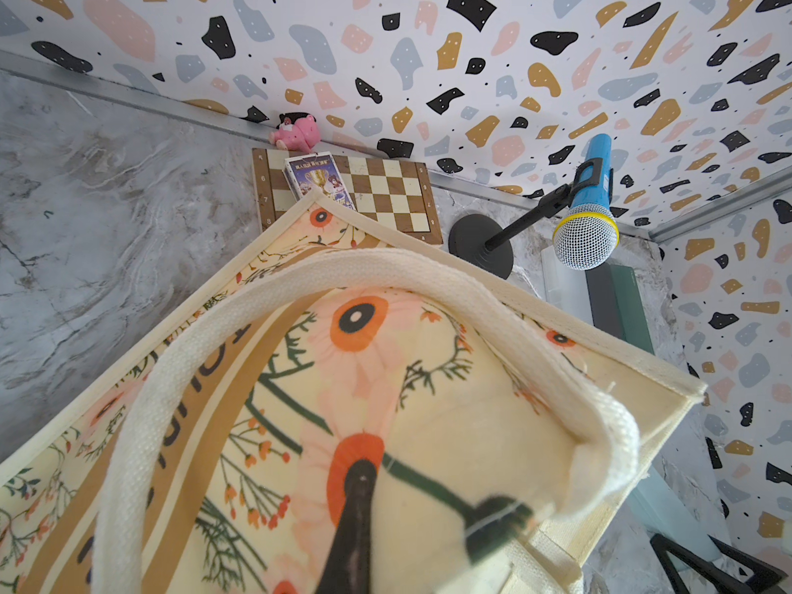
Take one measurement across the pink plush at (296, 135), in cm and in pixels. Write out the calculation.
Actual span ≈ 6.3 cm
Edges: (270, 139), (318, 132)
Span in pixels = √((318 − 270)² + (139 − 132)²) = 49 px
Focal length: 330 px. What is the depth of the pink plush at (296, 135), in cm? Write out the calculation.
Distance from the camera = focal length × actual span / span in pixels = 330 × 6.3 / 49 = 42.4 cm
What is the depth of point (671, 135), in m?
0.504
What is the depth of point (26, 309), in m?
0.297
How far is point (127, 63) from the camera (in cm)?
36.6
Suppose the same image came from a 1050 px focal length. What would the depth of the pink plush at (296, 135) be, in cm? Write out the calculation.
Distance from the camera = focal length × actual span / span in pixels = 1050 × 6.3 / 49 = 135.0 cm
